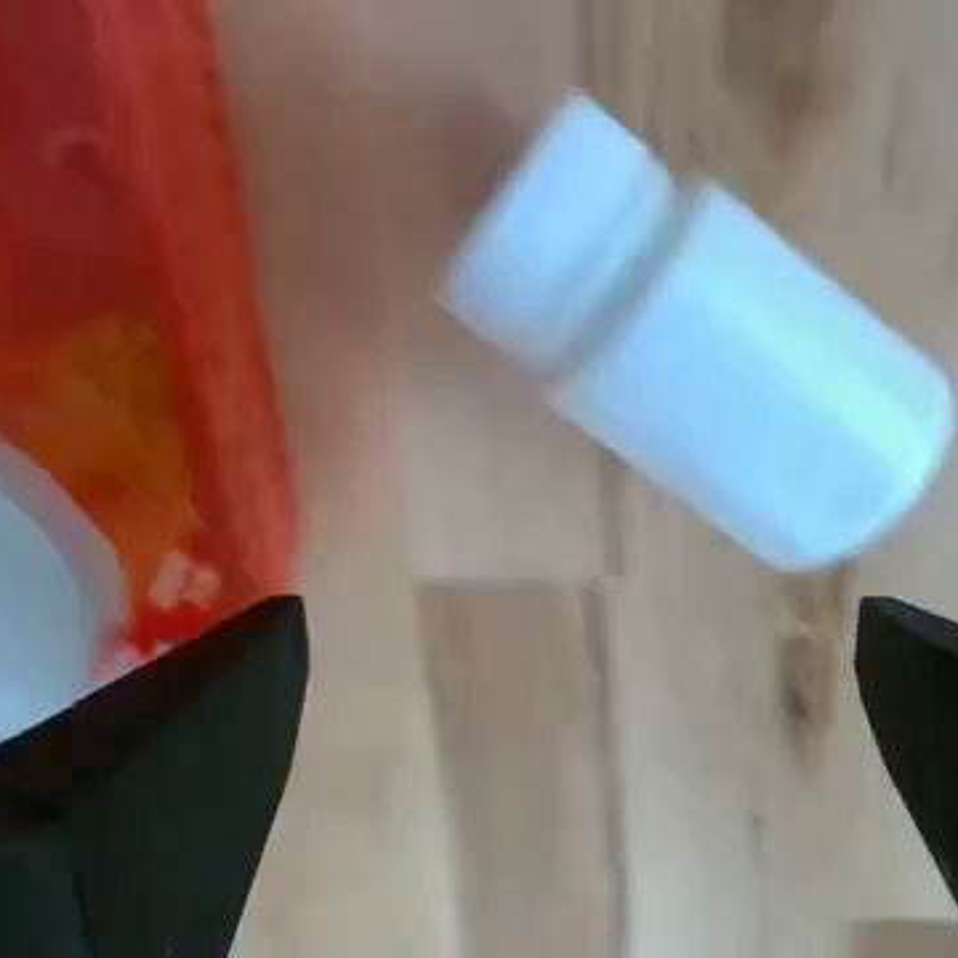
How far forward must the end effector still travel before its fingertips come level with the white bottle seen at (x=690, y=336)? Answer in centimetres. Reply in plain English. The along-axis distance from the fingertips to the white bottle seen at (x=690, y=336) works out to 2.1 cm.
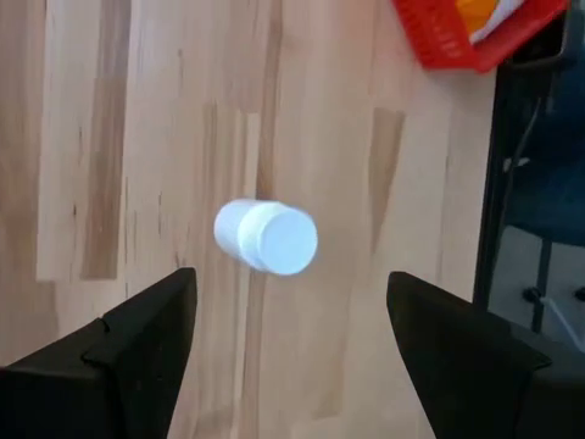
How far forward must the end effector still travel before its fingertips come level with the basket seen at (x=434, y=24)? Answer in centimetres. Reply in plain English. The along-axis distance from the fingertips to the basket seen at (x=434, y=24) works out to 21.3 cm.
